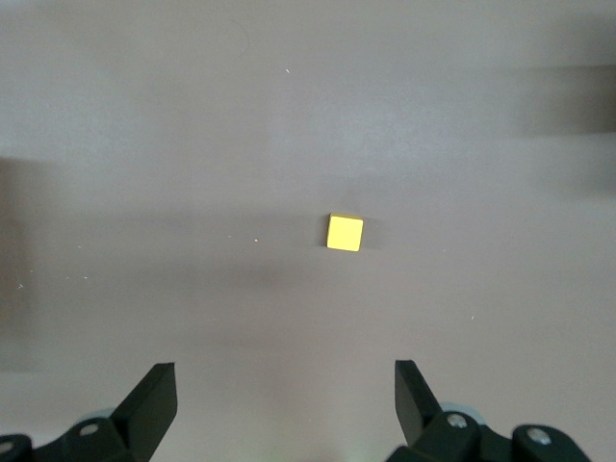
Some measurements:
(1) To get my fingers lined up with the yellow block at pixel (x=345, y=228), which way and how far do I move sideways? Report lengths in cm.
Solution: 6.8 centimetres right or so.
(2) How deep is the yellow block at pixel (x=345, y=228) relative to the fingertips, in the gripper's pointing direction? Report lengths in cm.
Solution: Close to 41.4 centimetres.
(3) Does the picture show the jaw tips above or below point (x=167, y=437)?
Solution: In the picture, the jaw tips are above point (x=167, y=437).
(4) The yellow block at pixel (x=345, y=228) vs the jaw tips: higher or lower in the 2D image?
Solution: The yellow block at pixel (x=345, y=228) is higher in the 2D image.
